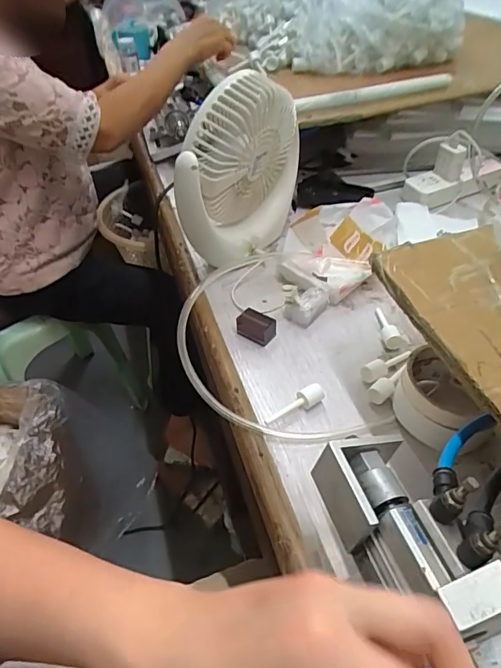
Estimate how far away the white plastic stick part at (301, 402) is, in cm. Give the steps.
Edges: (266, 425), (322, 388)
Physical size: about 6.3 cm
Apparent size = sqrt((322 - 266)^2 + (425 - 388)^2) = 67 px
Focal length: about 480 px
Depth = focal length * physical size / apparent size = 480 * 6.3 / 67 = 45.1 cm
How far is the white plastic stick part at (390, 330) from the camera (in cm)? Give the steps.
Edges: (378, 307), (397, 351)
Physical size: about 5.2 cm
Apparent size = sqrt((397 - 378)^2 + (351 - 307)^2) = 48 px
Depth = focal length * physical size / apparent size = 480 * 5.2 / 48 = 52.0 cm
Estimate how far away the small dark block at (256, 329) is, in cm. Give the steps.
Edges: (237, 317), (275, 336)
Physical size: about 4.7 cm
Apparent size = sqrt((275 - 237)^2 + (336 - 317)^2) = 42 px
Depth = focal length * physical size / apparent size = 480 * 4.7 / 42 = 53.7 cm
